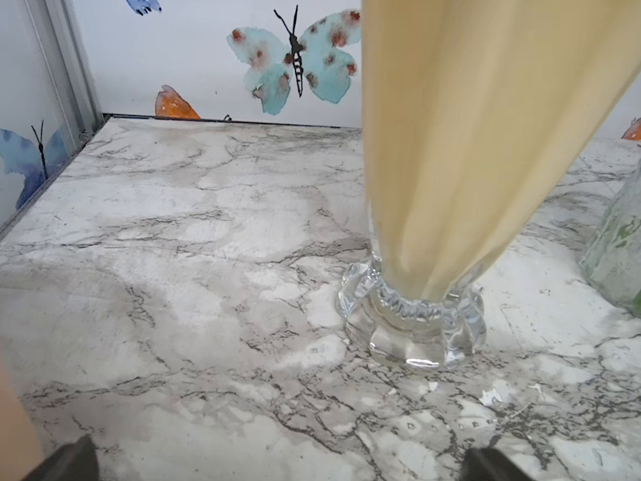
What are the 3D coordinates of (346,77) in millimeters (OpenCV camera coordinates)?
(27, -172, 454)

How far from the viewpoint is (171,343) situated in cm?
22.7

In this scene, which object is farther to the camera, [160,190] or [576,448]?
[160,190]

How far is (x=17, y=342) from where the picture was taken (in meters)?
0.215

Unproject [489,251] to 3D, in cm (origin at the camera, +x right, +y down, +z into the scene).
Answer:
(7.1, 0.4, 18.1)

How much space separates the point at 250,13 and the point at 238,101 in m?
0.091

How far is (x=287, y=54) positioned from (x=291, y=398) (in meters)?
0.356

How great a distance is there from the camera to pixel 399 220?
7.19 inches

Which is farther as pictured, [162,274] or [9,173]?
[9,173]

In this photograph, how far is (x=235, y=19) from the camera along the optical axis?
0.415 m

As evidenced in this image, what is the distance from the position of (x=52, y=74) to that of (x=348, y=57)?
1.063ft

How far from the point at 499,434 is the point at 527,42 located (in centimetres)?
17.5

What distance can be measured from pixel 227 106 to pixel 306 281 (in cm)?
28.5

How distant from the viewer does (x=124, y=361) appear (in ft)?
0.706

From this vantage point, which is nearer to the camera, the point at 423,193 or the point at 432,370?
the point at 423,193

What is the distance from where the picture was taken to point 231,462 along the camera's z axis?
18.5cm

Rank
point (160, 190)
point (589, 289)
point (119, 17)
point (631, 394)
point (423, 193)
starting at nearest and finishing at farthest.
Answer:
point (423, 193), point (631, 394), point (589, 289), point (160, 190), point (119, 17)

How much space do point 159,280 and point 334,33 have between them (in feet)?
1.021

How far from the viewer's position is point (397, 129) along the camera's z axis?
156 mm

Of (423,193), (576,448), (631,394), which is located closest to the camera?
(423,193)

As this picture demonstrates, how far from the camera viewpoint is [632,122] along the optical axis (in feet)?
1.570

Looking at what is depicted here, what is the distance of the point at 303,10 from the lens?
41.3cm

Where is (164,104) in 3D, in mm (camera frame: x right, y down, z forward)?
(-194, -156, 468)
